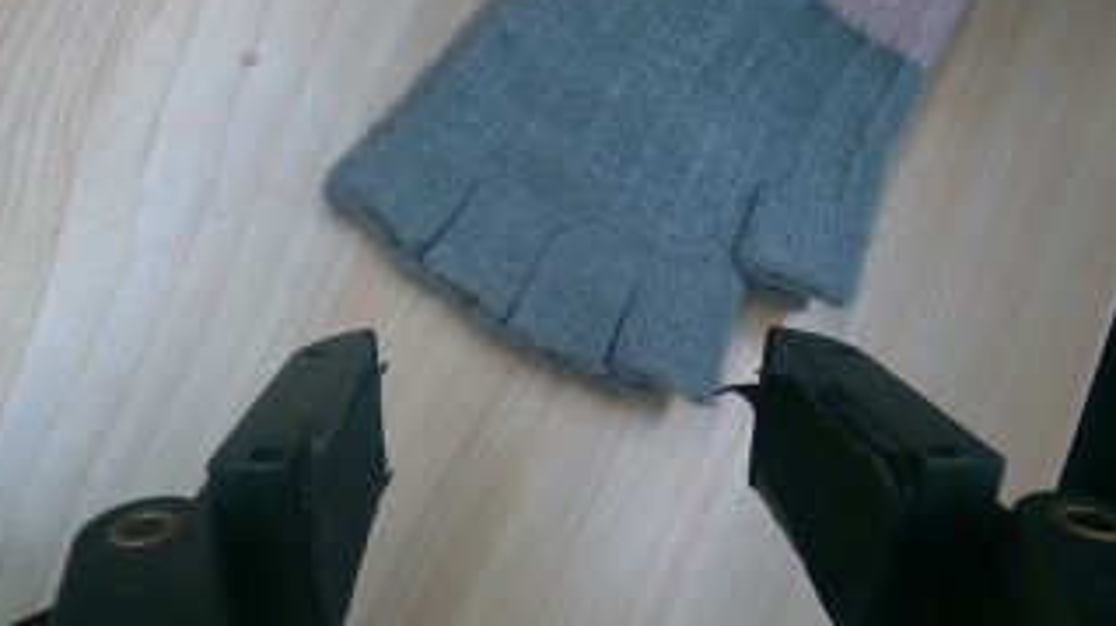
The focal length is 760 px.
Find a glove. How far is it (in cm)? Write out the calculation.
Position in the image: (645, 159)
Edges: (327, 192), (879, 192)
Apparent size = 879 − 327 = 552 px
Physical size ≈ 13.6 cm
Depth = focal length × physical size ÷ apparent size = 760 × 13.6 ÷ 552 = 18.7 cm
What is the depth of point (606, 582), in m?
0.180
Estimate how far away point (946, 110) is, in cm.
20.9
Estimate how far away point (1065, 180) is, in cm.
21.1
